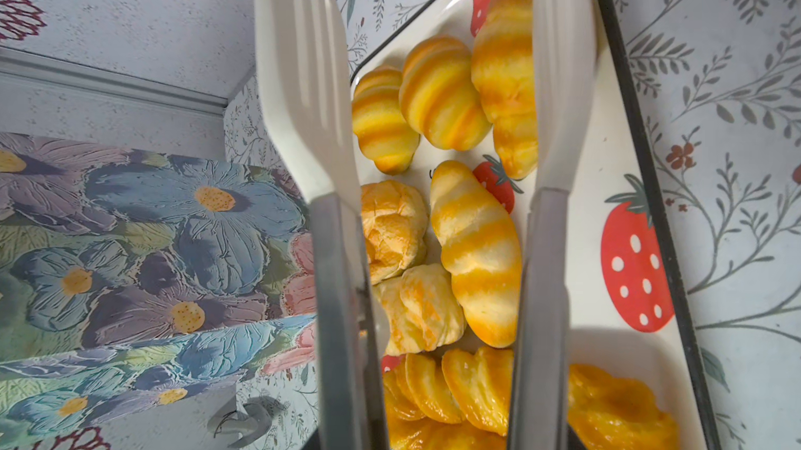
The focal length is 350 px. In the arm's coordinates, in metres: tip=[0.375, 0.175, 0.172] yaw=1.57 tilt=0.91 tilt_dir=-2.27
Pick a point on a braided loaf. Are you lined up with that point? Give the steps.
Braided loaf: at (616, 425)
Going straight down, the gripper lands at: (626, 325)
Error right in the picture ≈ 0.007 m, after correcting for the viewing angle (in raw pixels, the point is left of the landing spot)
Error up in the picture ≈ -0.036 m
Picture right, in the arm's axes = (cos(yaw), sin(yaw)) = (cos(1.57), sin(1.57)) = (0.001, 1.000)
Picture up, in the arm's axes = (-sin(yaw), cos(yaw)) = (-1.000, 0.001)
Move = error right × picture right + error up × picture up = 0.007 × (0.001, 1.000) + (-0.036) × (-1.000, 0.001) = (0.036, 0.007) m
Goal = tip + move = (0.375, 0.175) + (0.036, 0.007) = (0.411, 0.182) m
Distance to move = √(0.036² + 0.007²) = 0.037 m
Lined up (within 0.02 m)? 0.037 ≥ 0.02, so no
